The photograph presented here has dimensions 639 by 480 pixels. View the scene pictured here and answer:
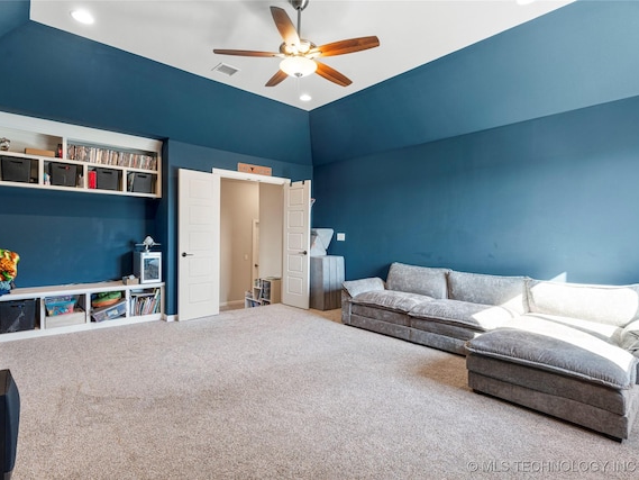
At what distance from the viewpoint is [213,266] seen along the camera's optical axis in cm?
512

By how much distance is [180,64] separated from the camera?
3.91 m

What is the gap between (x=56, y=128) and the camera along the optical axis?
4.07m

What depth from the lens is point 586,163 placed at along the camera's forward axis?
11.8 ft

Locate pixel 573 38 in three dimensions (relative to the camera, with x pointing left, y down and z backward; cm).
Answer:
(-234, -185, -310)

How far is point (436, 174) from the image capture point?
4.87 metres

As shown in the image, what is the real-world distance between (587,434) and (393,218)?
3.60 m

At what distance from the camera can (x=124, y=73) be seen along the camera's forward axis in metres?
3.78

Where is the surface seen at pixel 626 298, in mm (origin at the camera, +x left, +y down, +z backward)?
(-2775, 529, -3053)

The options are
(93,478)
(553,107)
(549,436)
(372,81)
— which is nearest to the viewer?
(93,478)

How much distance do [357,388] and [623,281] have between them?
115 inches

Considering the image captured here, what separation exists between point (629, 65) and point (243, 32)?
3.65m

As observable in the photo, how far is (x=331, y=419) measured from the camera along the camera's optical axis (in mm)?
2303

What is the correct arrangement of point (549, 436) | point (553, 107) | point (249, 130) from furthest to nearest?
1. point (249, 130)
2. point (553, 107)
3. point (549, 436)

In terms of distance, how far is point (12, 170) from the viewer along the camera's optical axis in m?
3.74

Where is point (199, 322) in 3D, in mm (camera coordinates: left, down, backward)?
(1741, 1183, -4736)

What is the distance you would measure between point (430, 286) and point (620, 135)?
8.31ft

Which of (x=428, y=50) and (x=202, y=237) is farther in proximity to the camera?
(x=202, y=237)

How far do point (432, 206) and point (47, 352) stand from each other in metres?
5.05

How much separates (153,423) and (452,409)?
2125 mm

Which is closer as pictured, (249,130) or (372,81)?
(372,81)

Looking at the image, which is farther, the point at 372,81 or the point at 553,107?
the point at 372,81

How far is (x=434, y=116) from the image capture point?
14.8 feet
